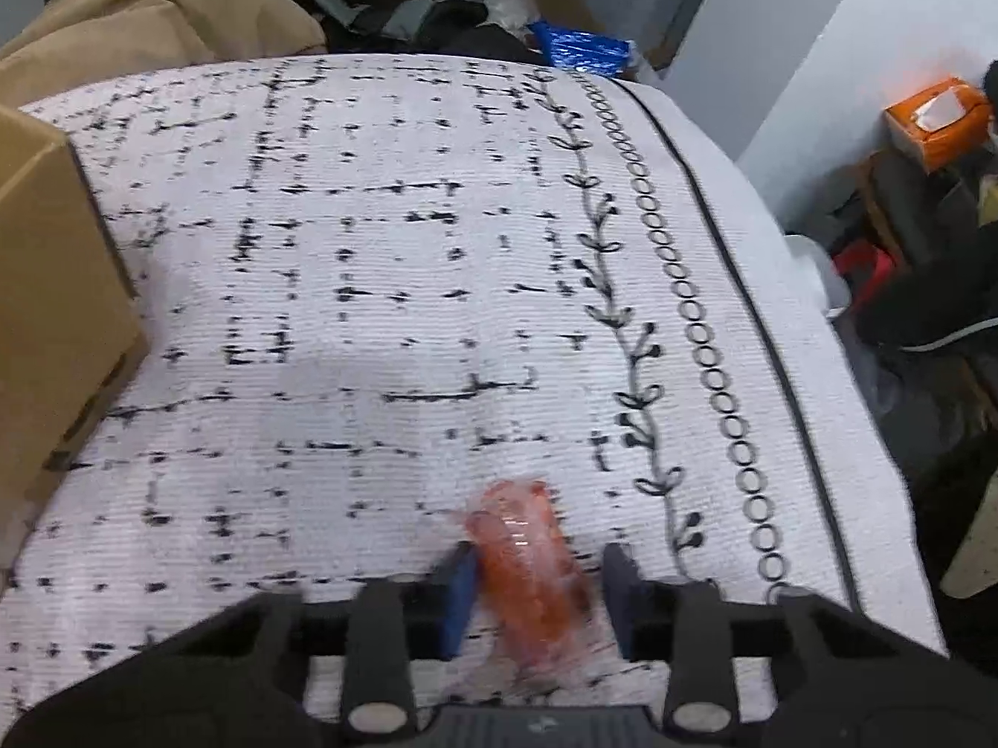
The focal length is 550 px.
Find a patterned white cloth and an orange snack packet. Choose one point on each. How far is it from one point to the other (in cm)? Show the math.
Patterned white cloth: pixel (368, 285), depth ≈ 18.7 cm
Orange snack packet: pixel (528, 572), depth ≈ 14.0 cm
Difference in the image plane ≈ 10.5 cm
Depth difference = 18.7 − 14.0 = 4.7 cm
Total distance = √(difference in the image plane² + depth difference²) = √(10.5² + 4.7²) = 11.5 cm
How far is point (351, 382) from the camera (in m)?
0.169
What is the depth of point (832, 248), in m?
0.590
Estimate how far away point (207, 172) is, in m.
0.191
